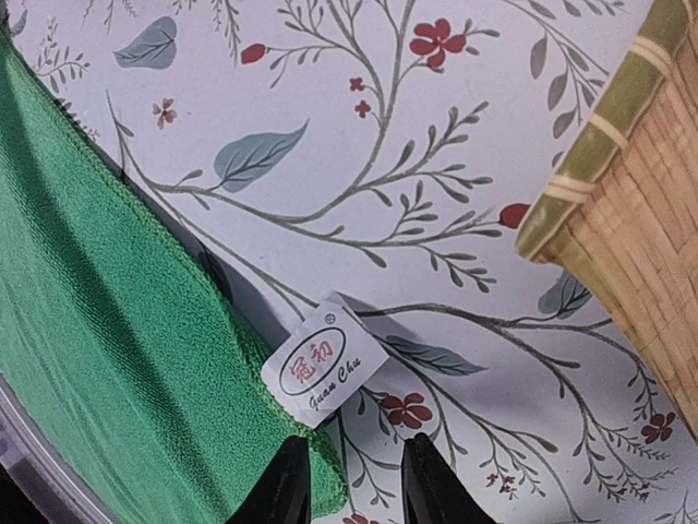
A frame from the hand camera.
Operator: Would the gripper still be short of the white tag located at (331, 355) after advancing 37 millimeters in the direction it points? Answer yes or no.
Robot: No.
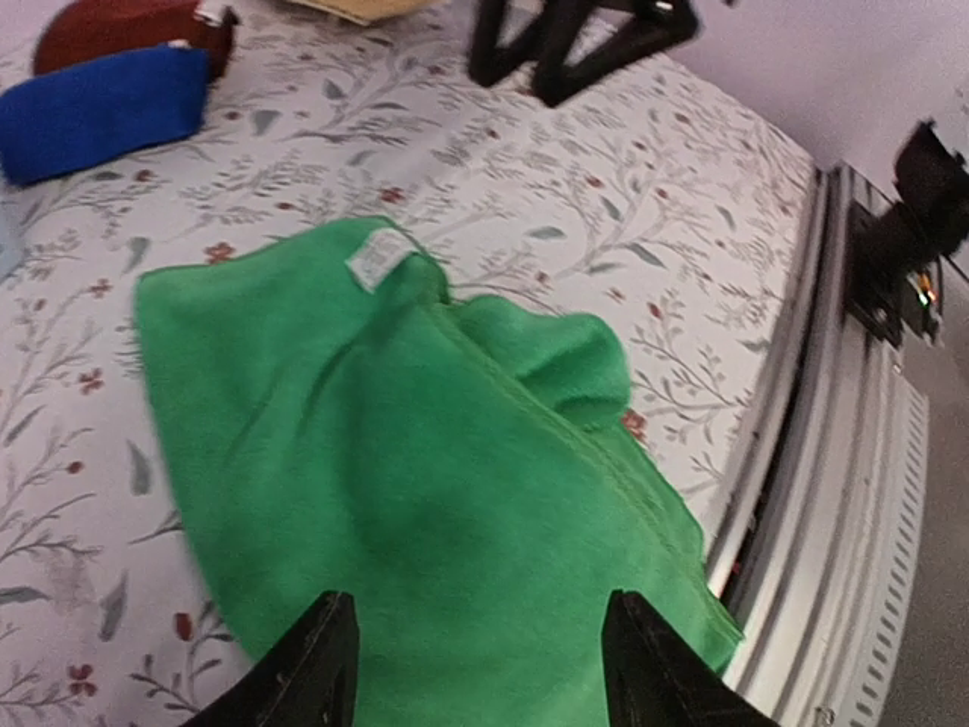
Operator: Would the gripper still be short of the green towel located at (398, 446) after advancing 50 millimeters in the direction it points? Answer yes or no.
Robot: Yes.
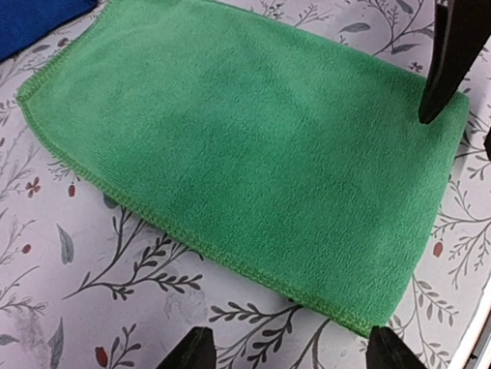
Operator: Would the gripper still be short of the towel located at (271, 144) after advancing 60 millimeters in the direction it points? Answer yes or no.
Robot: Yes.
